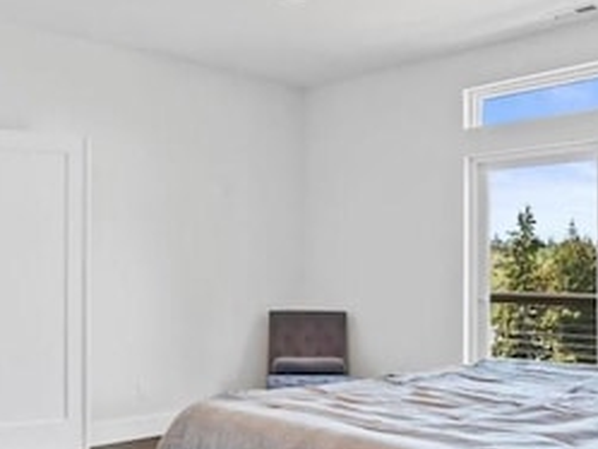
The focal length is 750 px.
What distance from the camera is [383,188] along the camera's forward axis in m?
5.83

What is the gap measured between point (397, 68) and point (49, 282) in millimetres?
2989

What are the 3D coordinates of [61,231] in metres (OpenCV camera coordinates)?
(-1.51, 0.04, 4.59)

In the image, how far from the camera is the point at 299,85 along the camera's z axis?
627 centimetres

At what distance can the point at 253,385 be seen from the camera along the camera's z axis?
5.96 meters

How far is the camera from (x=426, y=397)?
228cm

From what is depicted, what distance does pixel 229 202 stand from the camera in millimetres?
5805

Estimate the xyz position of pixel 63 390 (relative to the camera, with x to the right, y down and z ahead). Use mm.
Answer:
(-1482, 1043, 4515)

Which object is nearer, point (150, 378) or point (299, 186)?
point (150, 378)

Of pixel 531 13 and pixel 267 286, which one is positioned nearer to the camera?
pixel 531 13

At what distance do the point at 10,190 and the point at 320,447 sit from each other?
3.34 metres

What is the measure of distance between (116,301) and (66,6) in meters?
1.96

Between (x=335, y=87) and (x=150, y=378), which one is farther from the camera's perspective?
(x=335, y=87)

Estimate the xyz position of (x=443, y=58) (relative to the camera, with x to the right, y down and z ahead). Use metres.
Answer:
(0.97, -1.14, 5.53)

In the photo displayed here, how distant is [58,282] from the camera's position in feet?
15.0

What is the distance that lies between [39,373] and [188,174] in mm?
1871

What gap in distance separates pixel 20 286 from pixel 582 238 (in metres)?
3.50

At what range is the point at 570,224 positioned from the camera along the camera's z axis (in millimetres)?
5054

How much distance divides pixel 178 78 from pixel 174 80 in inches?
2.0

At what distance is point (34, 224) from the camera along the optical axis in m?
4.48

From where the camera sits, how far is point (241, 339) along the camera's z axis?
584 centimetres
